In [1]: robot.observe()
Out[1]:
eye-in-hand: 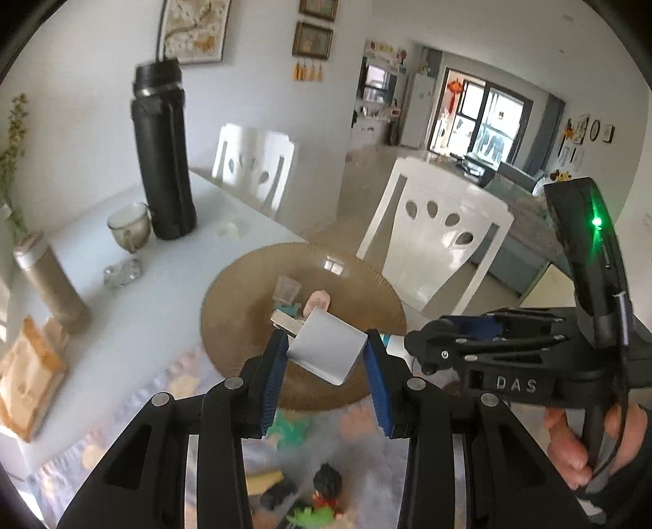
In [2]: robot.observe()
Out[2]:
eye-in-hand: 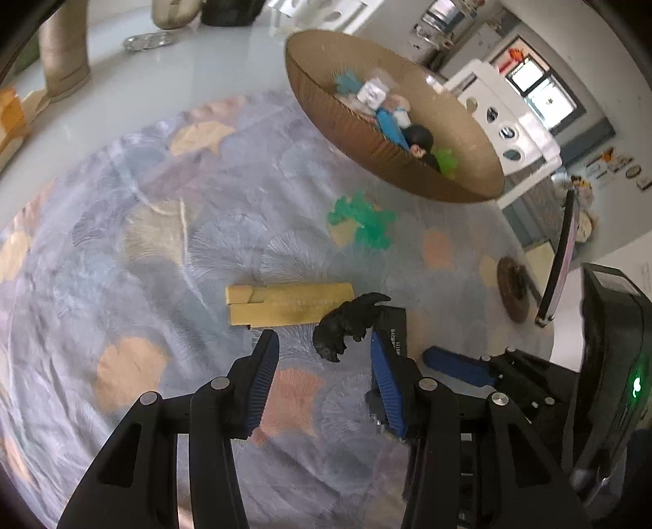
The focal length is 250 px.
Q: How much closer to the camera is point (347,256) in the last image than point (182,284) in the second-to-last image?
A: 22.2 centimetres
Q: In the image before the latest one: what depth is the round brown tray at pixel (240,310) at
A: ~34.8 centimetres
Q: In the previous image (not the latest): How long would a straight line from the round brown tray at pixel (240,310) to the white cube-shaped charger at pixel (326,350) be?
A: ~26.8 centimetres
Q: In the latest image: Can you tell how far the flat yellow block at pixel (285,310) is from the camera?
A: ~13.7 centimetres
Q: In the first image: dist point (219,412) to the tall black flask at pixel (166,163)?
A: ~46.3 centimetres
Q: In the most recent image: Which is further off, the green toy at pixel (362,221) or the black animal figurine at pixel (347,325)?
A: The green toy
